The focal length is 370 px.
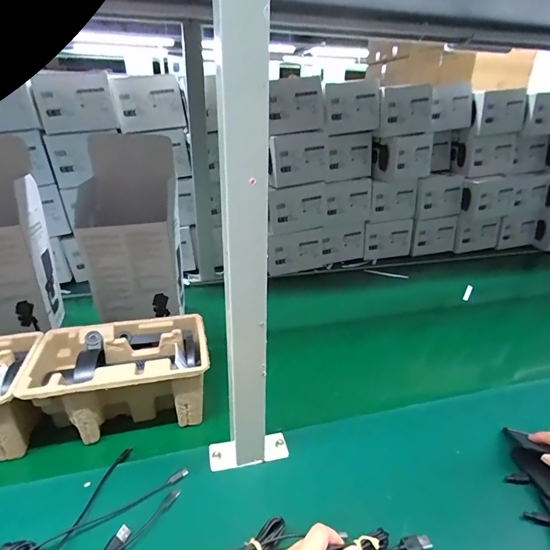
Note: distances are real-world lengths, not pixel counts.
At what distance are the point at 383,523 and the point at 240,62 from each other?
0.48 m

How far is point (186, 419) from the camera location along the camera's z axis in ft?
1.71

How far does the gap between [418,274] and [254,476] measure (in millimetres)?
778

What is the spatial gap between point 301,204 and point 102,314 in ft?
1.71

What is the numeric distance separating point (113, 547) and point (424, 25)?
113.5 centimetres

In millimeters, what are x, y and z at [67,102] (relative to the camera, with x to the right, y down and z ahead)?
(-448, -371, 791)

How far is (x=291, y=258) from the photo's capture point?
38.41 inches

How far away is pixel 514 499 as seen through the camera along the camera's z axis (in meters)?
0.43

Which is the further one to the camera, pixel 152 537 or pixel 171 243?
pixel 171 243

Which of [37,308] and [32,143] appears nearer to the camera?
[37,308]

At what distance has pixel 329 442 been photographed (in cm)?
49.6

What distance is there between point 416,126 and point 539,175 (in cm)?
45.6

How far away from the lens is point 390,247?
109.3 centimetres

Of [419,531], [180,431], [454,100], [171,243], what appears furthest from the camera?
[454,100]

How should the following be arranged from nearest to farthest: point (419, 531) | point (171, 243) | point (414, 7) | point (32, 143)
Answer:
point (419, 531) < point (171, 243) < point (32, 143) < point (414, 7)

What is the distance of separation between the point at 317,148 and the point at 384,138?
20.8 centimetres

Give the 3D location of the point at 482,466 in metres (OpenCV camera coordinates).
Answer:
(0.265, 0.245, 0.468)

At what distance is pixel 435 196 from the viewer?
1073mm

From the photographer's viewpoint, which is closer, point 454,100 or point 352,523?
point 352,523

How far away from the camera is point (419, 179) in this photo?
104.4 centimetres

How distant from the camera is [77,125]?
0.82m

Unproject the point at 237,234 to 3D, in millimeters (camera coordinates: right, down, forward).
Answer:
(-35, -39, 346)

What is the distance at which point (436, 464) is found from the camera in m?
0.48
